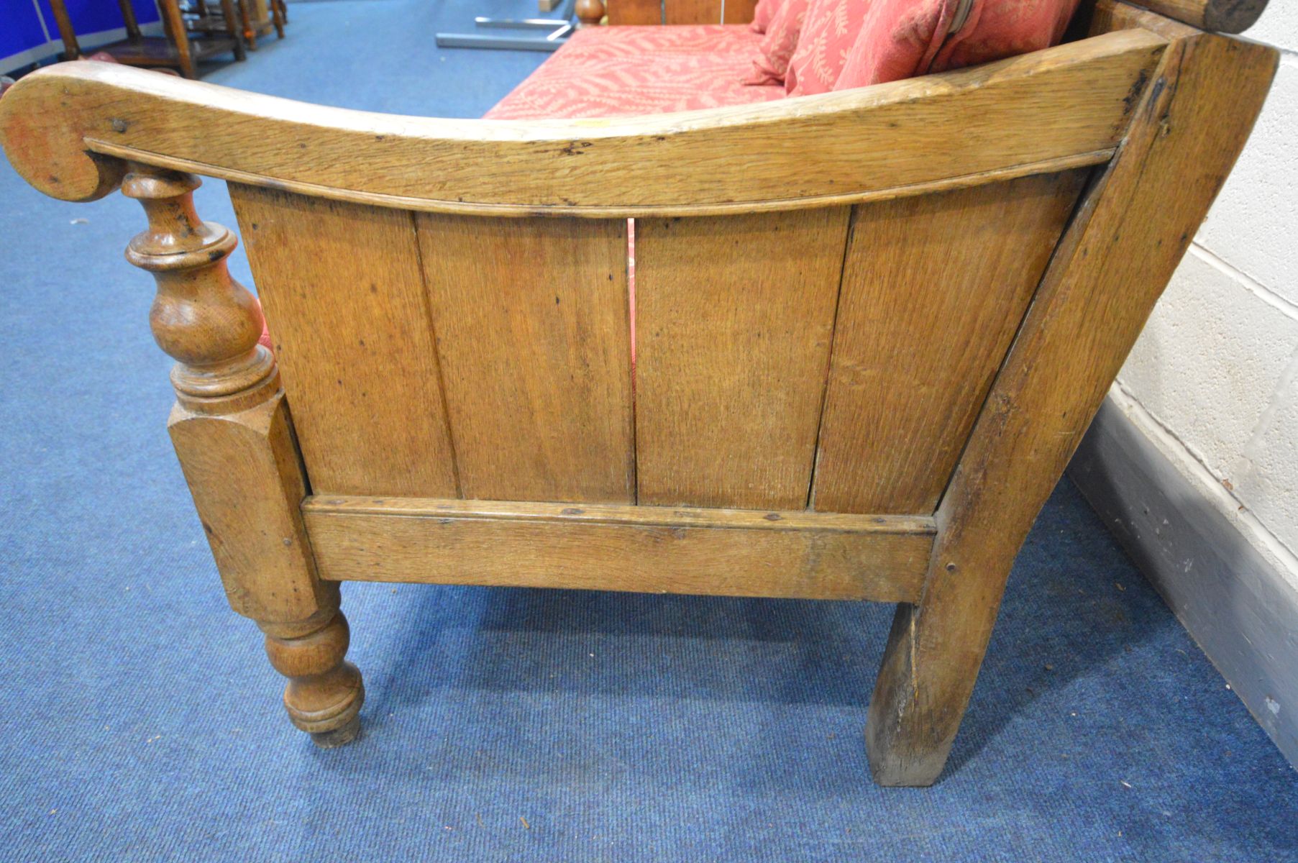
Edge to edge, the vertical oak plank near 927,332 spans 12.1 centimetres.
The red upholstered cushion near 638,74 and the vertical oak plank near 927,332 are 100.1 centimetres apart.
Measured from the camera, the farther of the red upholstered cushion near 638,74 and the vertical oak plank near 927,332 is the red upholstered cushion.
